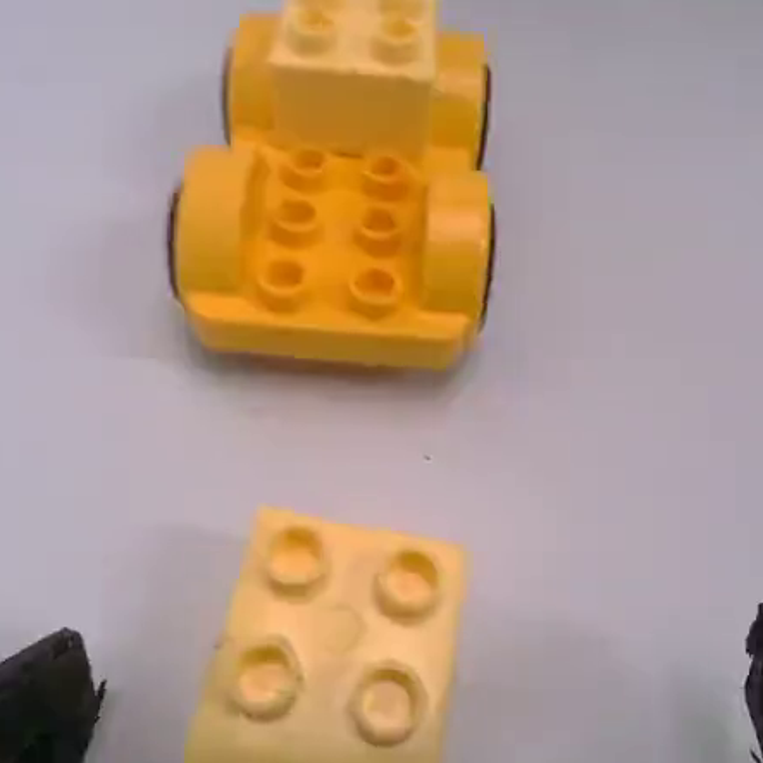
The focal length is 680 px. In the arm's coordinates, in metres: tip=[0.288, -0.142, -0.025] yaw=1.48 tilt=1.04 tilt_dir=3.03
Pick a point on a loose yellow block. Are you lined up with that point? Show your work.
Loose yellow block: pixel (333, 662)
Spot straight below the gripper: (422, 664)
Gap right in the picture ≈ -0.012 m
Gap up in the picture ≈ -0.002 m
Picture right, in the arm's axes = (cos(yaw), sin(yaw)) = (cos(1.48), sin(1.48)) = (0.091, 0.996)
Picture up, in the arm's axes = (-sin(yaw), cos(yaw)) = (-0.996, 0.091)
Move = gap right × picture right + gap up × picture up = -0.012 × (0.091, 0.996) + (-0.002) × (-0.996, 0.091) = (0.001, -0.012) m
Target = tip + move = (0.288, -0.142) + (0.001, -0.012) = (0.289, -0.154) m
Length of the move = √(0.001² + (-0.012)²) = 0.012 m
Lined up (within 0.02 m)? 0.012 < 0.02, so yes
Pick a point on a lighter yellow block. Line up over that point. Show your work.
Lighter yellow block: pixel (350, 107)
Spot straight below the gripper: (422, 664)
Gap right in the picture ≈ -0.014 m
Gap up in the picture ≈ 0.101 m
Picture right, in the arm's axes = (cos(yaw), sin(yaw)) = (cos(1.48), sin(1.48)) = (0.091, 0.996)
Picture up, in the arm's axes = (-sin(yaw), cos(yaw)) = (-0.996, 0.091)
Move = gap right × picture right + gap up × picture up = -0.014 × (0.091, 0.996) + 0.101 × (-0.996, 0.091) = (-0.102, -0.005) m
Target = tip + move = (0.288, -0.142) + (-0.102, -0.005) = (0.186, -0.147) m
Length of the move = √((-0.102)² + (-0.005)²) = 0.102 m
Lined up already (within 0.02 m)? 0.102 ≥ 0.02, so no
